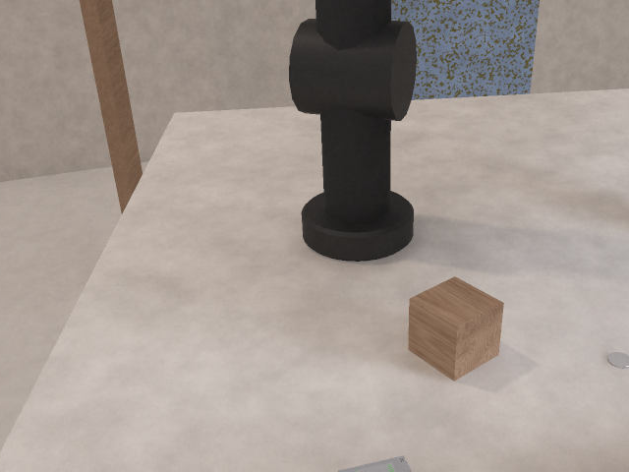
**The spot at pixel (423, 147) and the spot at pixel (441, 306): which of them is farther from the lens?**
The spot at pixel (423, 147).

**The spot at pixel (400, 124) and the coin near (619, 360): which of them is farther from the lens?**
The spot at pixel (400, 124).

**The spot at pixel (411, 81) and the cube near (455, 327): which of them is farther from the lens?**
The spot at pixel (411, 81).

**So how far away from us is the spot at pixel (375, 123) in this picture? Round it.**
About 27in.

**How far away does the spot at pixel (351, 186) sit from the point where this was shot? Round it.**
About 28in.

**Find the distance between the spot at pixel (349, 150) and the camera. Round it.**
About 28in.

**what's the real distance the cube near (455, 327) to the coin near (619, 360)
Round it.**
About 6in.

